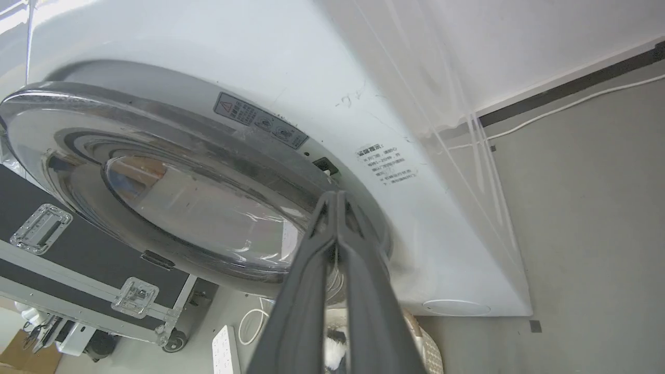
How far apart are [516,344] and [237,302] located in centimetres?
100.3

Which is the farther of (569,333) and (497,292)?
(569,333)

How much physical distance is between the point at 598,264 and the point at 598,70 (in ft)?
1.45

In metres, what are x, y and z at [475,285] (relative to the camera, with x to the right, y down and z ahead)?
(0.186, 0.132, 0.326)

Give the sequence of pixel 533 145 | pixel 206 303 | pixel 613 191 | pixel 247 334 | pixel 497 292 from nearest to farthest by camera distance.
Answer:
pixel 497 292 < pixel 613 191 < pixel 533 145 < pixel 247 334 < pixel 206 303

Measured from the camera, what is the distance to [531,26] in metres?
0.53

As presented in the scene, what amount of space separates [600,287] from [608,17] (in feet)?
1.72

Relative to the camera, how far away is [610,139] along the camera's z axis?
0.52 m

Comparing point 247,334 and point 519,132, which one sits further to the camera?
point 247,334

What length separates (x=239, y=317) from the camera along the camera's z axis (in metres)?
1.01

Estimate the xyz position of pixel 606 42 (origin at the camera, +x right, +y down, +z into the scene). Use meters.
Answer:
(0.585, -0.301, 0.509)

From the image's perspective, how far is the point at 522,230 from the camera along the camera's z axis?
537mm

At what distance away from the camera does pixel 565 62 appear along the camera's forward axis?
560 millimetres

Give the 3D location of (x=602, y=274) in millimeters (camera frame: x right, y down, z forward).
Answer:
(463, 155, 413)

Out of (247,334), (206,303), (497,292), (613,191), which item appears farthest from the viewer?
(206,303)

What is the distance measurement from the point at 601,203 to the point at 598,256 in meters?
0.11

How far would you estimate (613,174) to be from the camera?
481 millimetres

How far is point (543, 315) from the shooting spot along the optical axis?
43.6 centimetres

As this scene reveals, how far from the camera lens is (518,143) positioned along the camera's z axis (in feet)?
2.18

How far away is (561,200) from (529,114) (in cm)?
27.6

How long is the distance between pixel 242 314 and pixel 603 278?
3.529 ft

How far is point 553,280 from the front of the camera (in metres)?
0.45

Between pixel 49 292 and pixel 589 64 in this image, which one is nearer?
pixel 589 64
